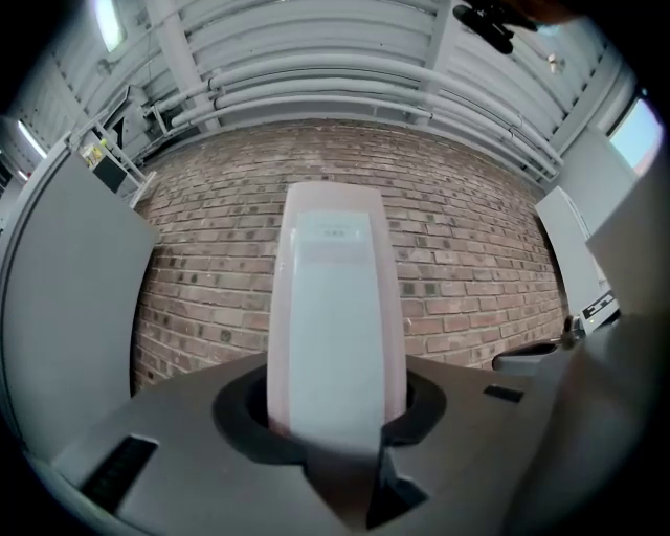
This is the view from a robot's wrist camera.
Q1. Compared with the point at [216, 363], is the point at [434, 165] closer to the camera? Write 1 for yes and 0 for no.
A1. 0

